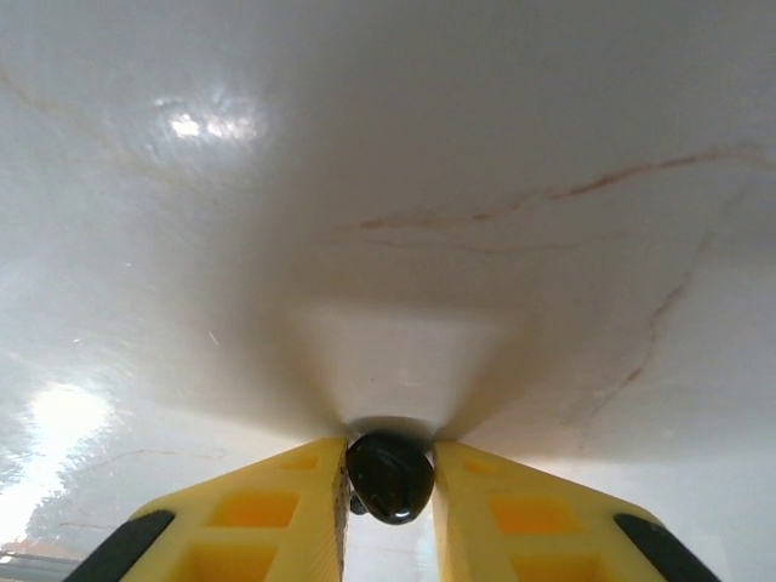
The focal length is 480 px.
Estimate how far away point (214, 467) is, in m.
0.111
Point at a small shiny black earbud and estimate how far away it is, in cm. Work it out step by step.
Position in the image: (389, 467)
Opposite edges: (389, 433), (389, 523)
Size in pixels = 523 - 433 = 90 px
Physical size ≈ 1.7 cm
Distance from the camera = focal length × physical size / size in pixels = 480 × 1.7 / 90 = 9.1 cm
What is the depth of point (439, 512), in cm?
8.4
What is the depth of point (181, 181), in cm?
4.9
